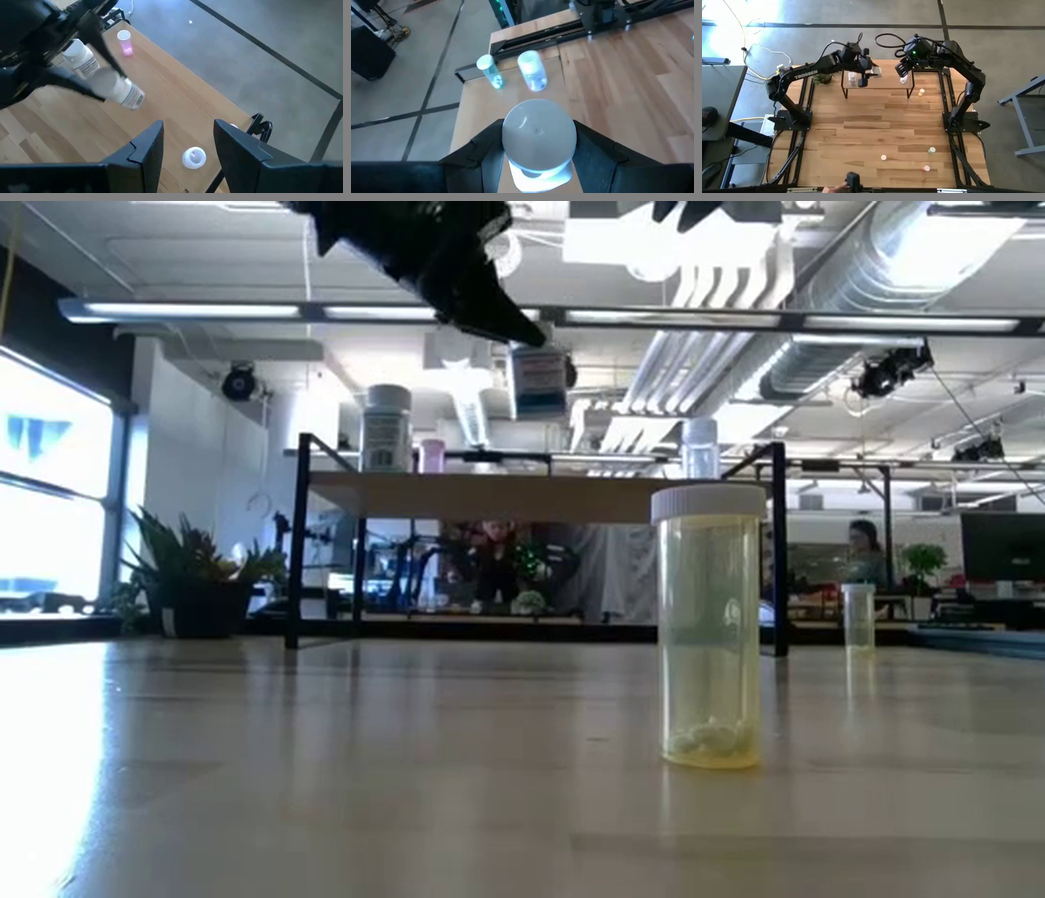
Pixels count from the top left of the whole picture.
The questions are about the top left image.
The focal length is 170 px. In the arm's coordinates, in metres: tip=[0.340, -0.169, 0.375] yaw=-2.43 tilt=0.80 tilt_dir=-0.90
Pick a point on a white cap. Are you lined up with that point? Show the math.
White cap: pixel (193, 157)
Going straight down, the gripper lands at: (174, 161)
Offset right in the image ≈ 0.026 m
Offset up in the image ≈ 0.000 m
Image right, in the arm's axes = (cos(yaw), sin(yaw)) = (cos(-2.43), sin(-2.43)) = (-0.757, -0.653)
Image up, in the arm's axes = (-sin(yaw), cos(yaw)) = (0.653, -0.757)
Move = offset right * image right + offset up * image up = 0.026 * (-0.757, -0.653) + 0.000 * (0.653, -0.757) = (-0.020, -0.017) m
New position = tip + move = (0.340, -0.169) + (-0.020, -0.017) = (0.320, -0.186) m
Length of the move = sqrt((-0.020)^2 + (-0.017)^2) = 0.026 m
Lined up (within 0.02 m)? 0.026 >= 0.02, so no
